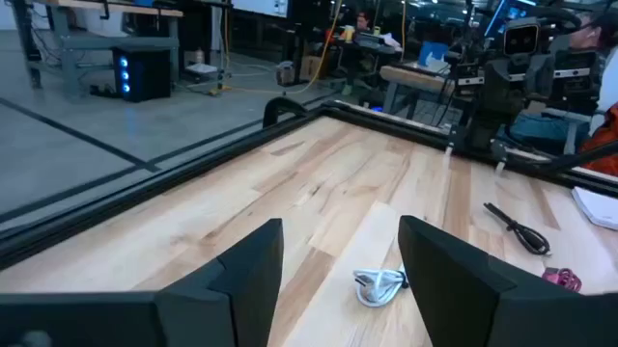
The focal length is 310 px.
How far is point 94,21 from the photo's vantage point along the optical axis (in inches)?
126.73

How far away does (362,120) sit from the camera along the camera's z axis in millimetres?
776

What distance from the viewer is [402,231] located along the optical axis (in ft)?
0.334

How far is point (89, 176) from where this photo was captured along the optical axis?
184.8 cm

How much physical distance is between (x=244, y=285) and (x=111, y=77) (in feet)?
12.892

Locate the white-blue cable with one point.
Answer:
[381,285]

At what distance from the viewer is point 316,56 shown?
4810 mm

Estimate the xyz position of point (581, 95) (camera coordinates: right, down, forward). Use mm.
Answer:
(399, -119, 457)

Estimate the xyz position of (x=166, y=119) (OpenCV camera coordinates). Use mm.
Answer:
(-1334, -526, 2852)

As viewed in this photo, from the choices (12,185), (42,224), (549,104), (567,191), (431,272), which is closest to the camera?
(431,272)

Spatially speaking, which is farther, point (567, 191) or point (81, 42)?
point (81, 42)

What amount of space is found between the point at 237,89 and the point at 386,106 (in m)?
2.586

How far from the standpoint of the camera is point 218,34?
4.731 metres

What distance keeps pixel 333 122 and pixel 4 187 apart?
1.901m

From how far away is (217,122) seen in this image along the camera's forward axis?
116.13 inches

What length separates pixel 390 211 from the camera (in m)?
0.437

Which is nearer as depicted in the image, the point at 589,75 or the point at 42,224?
the point at 42,224

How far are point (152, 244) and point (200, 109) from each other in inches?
124.24
